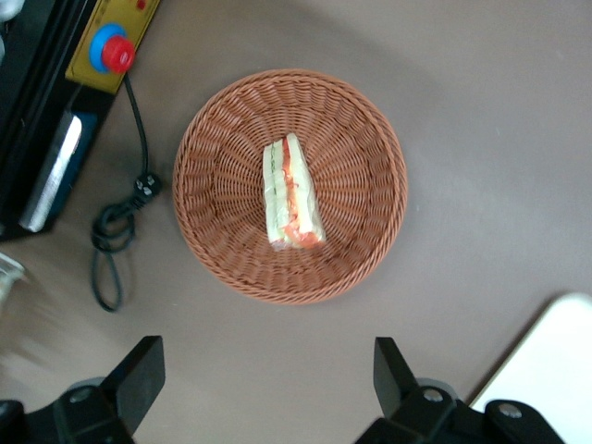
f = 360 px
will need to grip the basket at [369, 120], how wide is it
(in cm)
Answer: 29.2 cm
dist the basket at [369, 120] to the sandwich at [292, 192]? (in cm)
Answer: 12.9 cm
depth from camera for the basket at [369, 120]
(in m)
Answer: 0.425 m
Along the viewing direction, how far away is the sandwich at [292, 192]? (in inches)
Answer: 15.7 in
